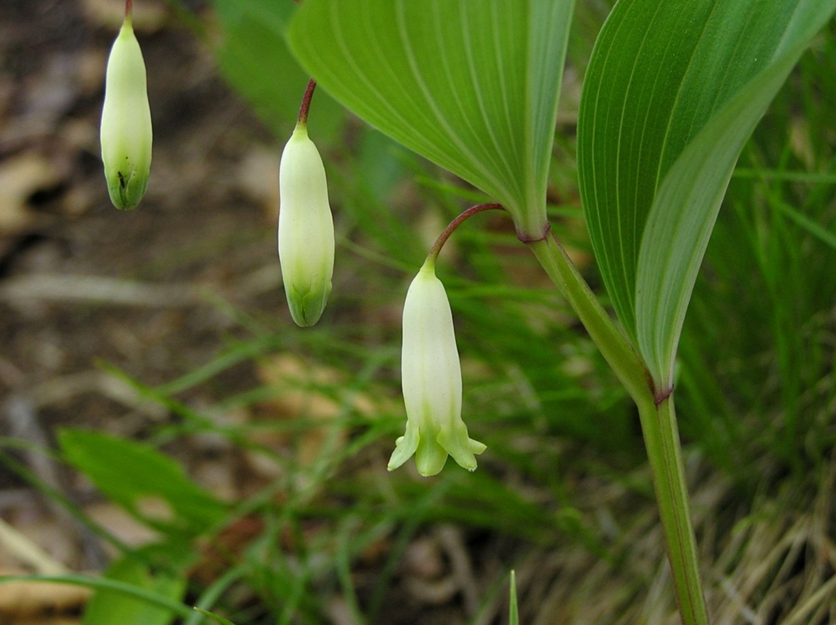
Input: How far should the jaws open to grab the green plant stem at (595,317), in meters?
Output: 0.002 m.
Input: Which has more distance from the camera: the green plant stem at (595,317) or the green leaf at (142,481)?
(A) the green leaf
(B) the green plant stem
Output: A
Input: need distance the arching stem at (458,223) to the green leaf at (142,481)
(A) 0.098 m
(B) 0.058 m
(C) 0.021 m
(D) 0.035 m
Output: A
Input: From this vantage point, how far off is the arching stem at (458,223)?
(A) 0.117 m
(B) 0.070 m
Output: A
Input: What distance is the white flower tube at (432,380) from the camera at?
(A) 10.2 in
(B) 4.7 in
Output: B
